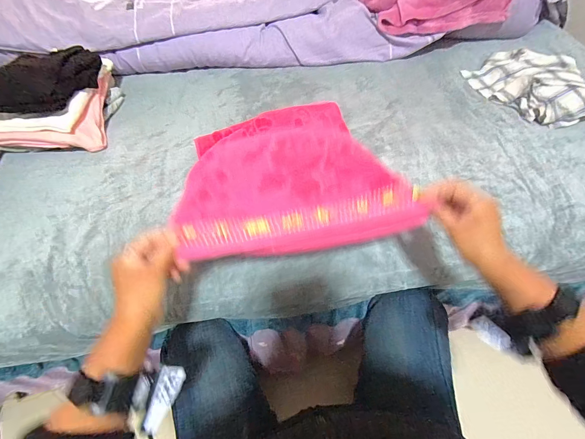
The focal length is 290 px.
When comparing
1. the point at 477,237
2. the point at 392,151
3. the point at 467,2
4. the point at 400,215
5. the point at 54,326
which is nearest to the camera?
the point at 477,237

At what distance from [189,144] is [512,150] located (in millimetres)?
731

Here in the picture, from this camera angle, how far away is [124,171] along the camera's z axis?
0.66 metres

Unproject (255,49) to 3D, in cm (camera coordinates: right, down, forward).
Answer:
(-10.7, -48.6, 84.3)

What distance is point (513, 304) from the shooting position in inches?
13.01

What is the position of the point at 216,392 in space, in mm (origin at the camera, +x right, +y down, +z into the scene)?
(-126, 284, 486)

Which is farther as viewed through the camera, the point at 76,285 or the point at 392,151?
the point at 392,151

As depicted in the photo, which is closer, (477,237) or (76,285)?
(477,237)

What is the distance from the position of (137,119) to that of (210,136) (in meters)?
0.26

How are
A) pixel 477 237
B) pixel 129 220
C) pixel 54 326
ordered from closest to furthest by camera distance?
pixel 477 237 < pixel 54 326 < pixel 129 220

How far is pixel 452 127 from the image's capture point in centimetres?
69.8

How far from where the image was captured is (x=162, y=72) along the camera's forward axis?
0.88 meters

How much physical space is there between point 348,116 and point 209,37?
0.46m

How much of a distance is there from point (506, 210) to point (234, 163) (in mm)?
517

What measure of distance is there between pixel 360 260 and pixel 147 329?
34.2cm

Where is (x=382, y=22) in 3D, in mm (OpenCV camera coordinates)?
(249, -546, 815)

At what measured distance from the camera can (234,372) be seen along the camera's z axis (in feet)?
1.71

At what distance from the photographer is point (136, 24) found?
31.79 inches

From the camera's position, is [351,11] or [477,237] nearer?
[477,237]

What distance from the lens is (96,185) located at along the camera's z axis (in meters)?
0.64

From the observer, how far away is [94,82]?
72.7cm

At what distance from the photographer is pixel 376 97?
785 mm

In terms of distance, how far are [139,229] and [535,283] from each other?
611mm
